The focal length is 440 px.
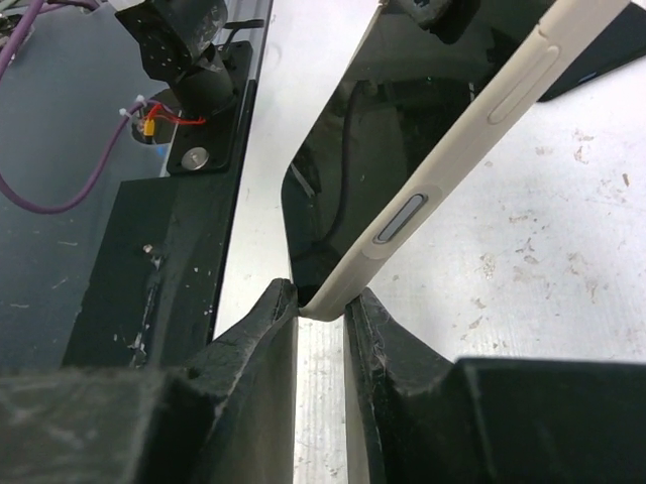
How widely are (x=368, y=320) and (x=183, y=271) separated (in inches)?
12.92

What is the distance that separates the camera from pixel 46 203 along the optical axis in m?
0.490

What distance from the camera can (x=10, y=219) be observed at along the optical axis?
0.490 m

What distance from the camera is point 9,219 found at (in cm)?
49.0

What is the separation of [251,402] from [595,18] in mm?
91

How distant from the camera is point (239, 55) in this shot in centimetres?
53.3

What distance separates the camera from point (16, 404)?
3.2cm

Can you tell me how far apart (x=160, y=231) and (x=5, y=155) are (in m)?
0.281

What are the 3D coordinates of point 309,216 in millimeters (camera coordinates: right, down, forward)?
(-4, -8, 145)

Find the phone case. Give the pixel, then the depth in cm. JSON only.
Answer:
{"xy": [471, 132], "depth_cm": 9.4}

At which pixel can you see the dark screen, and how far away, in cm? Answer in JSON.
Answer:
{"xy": [381, 132], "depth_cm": 11.9}

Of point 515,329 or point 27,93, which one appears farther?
point 27,93

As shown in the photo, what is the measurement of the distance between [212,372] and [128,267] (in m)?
0.381

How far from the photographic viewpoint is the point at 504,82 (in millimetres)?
85

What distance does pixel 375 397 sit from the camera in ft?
0.257

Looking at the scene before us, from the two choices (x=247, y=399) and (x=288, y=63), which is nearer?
(x=247, y=399)

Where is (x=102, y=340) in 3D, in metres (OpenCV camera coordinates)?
(-0.193, 0.086, 0.386)

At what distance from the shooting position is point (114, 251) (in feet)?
1.419

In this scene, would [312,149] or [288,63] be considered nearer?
[312,149]
